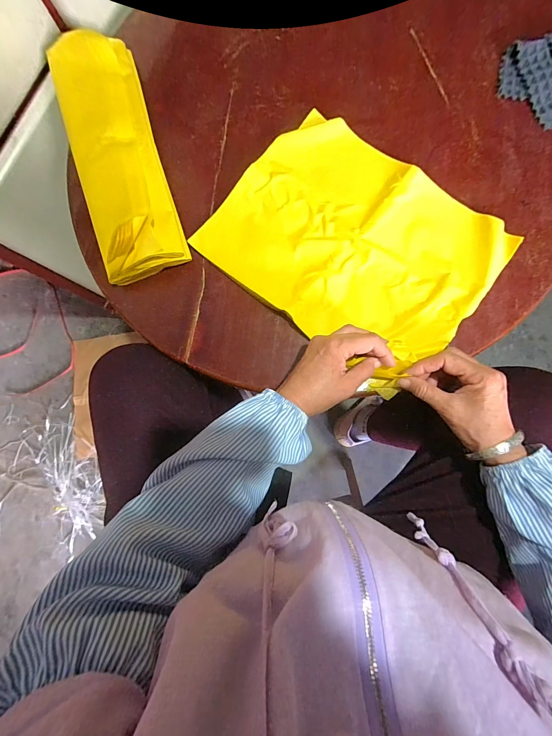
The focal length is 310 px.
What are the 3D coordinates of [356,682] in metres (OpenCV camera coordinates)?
(0.042, 0.164, 0.161)

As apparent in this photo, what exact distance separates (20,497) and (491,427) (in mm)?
1198

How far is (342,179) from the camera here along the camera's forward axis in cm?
41.4

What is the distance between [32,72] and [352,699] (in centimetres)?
80.1

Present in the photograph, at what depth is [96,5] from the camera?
493 mm

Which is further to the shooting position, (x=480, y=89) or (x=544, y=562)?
(x=480, y=89)

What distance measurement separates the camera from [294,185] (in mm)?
418

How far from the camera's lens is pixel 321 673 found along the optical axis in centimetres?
15.9

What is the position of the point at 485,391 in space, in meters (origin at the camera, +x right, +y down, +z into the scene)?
(0.217, 0.024, 0.319)

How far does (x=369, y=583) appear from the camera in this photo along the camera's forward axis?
7.15 inches

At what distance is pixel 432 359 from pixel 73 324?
103.9 centimetres

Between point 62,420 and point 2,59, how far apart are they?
830 millimetres

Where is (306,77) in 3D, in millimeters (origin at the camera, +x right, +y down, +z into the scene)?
(45, -424, 449)

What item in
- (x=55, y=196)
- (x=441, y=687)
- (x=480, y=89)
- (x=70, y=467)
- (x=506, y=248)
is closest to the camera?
(x=441, y=687)

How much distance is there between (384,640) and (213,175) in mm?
527

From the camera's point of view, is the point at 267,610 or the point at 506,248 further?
the point at 506,248

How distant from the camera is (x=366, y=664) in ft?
0.543

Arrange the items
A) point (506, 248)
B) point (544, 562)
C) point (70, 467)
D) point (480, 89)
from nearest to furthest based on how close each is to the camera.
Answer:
point (544, 562) < point (506, 248) < point (480, 89) < point (70, 467)

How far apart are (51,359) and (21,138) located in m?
0.684

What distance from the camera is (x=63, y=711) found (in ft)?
0.504

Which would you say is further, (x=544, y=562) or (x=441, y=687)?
(x=544, y=562)

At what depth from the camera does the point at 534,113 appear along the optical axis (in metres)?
0.411

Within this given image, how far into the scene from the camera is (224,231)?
1.384ft
